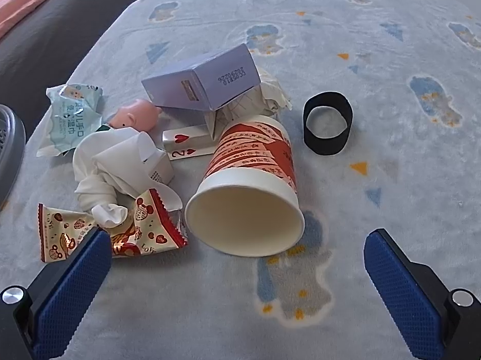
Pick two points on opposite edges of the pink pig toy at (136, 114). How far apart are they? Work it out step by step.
Actual size ≈ 4.2 cm
Edges: (115, 112), (159, 117)
Size in pixels = √((159 − 115)² + (117 − 112)²) = 44 px
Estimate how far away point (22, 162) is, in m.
0.287
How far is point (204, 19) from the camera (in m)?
0.465
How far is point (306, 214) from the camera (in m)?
0.226
